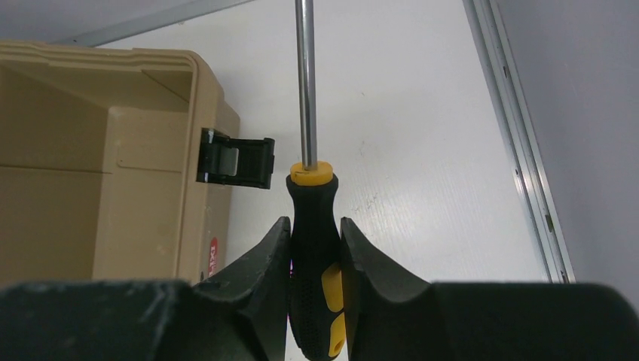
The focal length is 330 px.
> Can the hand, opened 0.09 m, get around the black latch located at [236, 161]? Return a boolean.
true
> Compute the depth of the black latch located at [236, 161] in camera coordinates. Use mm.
334 mm
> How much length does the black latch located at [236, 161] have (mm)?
70 mm
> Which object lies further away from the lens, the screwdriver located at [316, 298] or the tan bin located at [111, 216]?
the tan bin
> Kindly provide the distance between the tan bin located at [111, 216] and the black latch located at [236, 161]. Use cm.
26.6 cm
